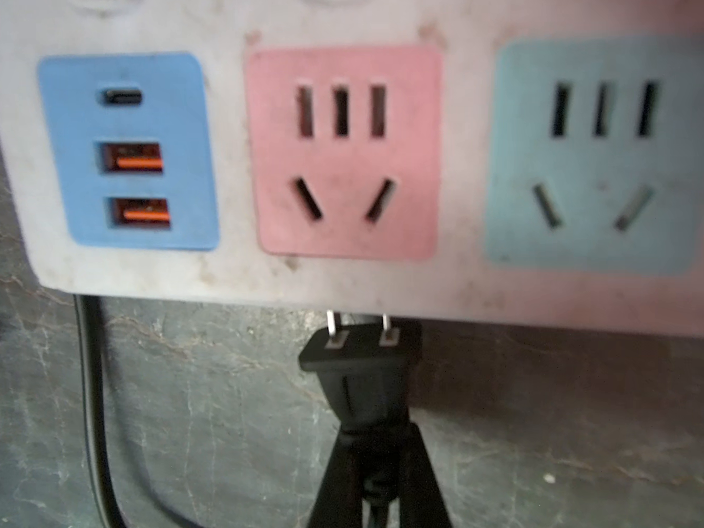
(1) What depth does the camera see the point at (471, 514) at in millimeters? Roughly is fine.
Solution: 114
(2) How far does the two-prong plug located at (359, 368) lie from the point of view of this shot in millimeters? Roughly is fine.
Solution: 82
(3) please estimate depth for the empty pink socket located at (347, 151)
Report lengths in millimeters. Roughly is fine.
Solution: 64
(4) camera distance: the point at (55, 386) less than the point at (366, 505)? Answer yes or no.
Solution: no
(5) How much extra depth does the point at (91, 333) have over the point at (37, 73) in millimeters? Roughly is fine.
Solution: 52
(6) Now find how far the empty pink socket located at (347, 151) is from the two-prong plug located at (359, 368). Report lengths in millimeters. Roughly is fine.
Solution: 45
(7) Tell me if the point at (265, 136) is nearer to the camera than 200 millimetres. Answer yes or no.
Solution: yes
